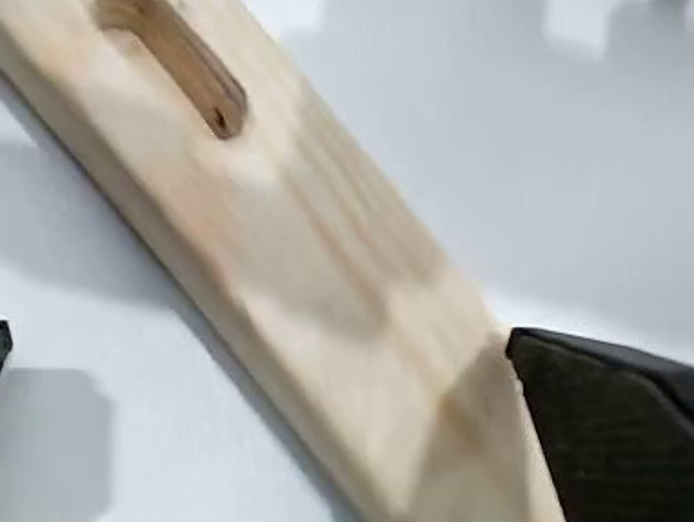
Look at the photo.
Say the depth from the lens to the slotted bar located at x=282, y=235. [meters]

about 0.097 m

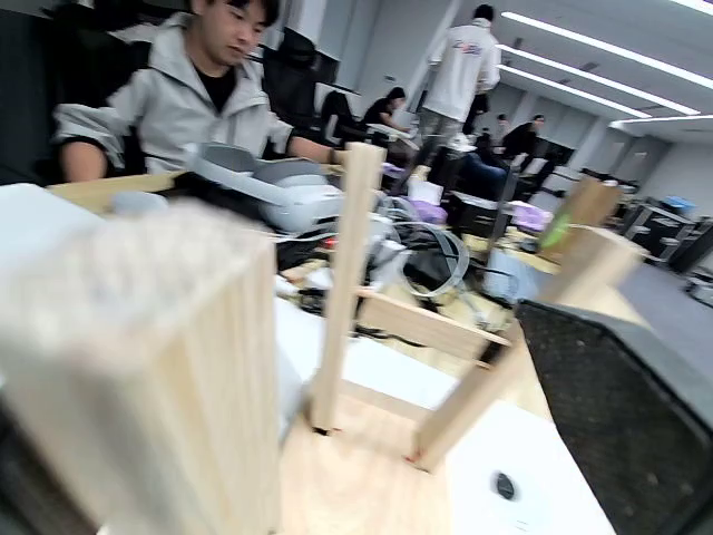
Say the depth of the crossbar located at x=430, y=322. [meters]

about 0.233 m

